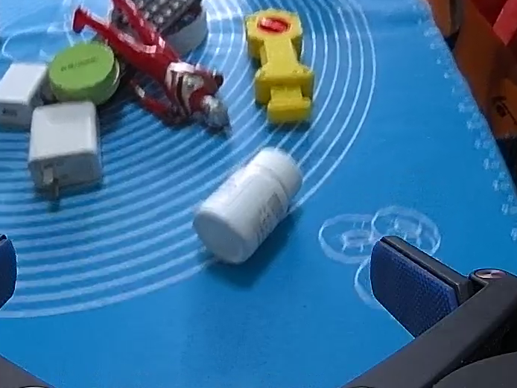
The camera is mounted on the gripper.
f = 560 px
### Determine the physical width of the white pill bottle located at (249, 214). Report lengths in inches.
roughly 1.4 in

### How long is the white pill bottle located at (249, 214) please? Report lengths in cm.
roughly 6.9 cm

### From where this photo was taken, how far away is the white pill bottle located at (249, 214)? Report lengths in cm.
roughly 27.5 cm

